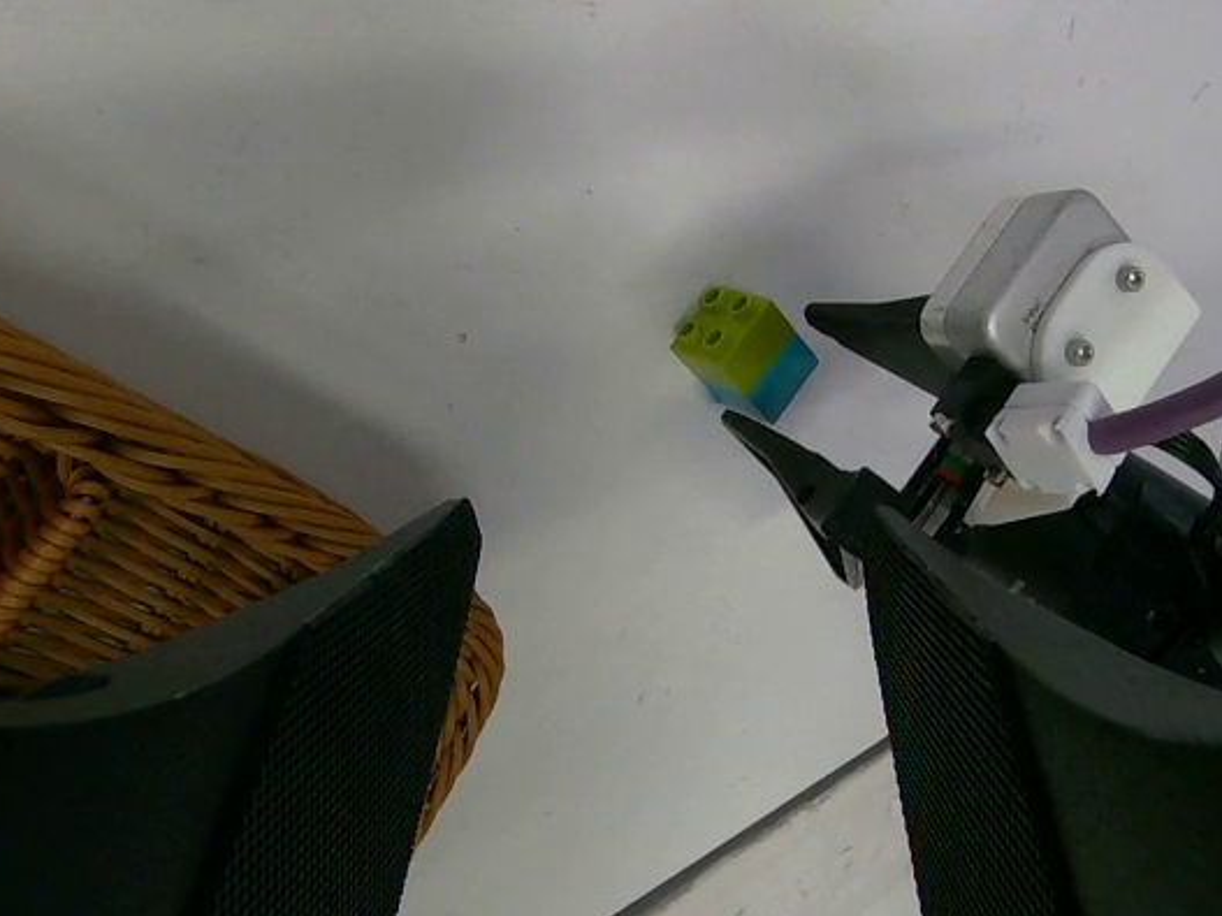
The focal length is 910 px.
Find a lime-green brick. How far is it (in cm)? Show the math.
Position in the image: (733, 335)
Edge pixels: (699, 377), (764, 298)
Size in pixels = √((764 - 699)² + (377 - 298)²) = 102 px
True size ≈ 3.8 cm
Distance = focal length · true size / size in pixels = 910 · 3.8 / 102 = 33.9 cm
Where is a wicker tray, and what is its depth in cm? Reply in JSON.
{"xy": [126, 529], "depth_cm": 23.8}
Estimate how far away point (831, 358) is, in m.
0.40
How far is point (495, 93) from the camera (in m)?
0.28
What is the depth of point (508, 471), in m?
0.31
